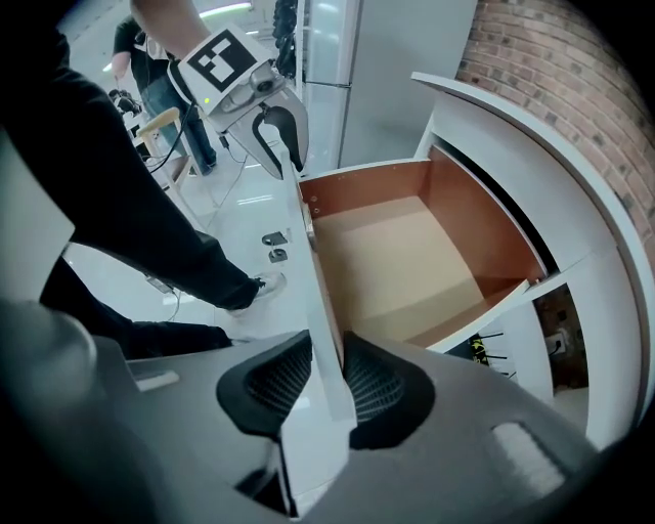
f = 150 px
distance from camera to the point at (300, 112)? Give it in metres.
approximately 0.159 metres
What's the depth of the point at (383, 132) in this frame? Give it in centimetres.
approximately 52.6 centimetres
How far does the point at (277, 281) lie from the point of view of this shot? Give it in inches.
approximately 27.2 inches
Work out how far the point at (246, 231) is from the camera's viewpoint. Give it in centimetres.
approximately 84.9 centimetres
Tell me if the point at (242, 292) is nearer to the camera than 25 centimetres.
no
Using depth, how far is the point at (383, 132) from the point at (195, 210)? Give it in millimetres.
approximately 1289 millimetres
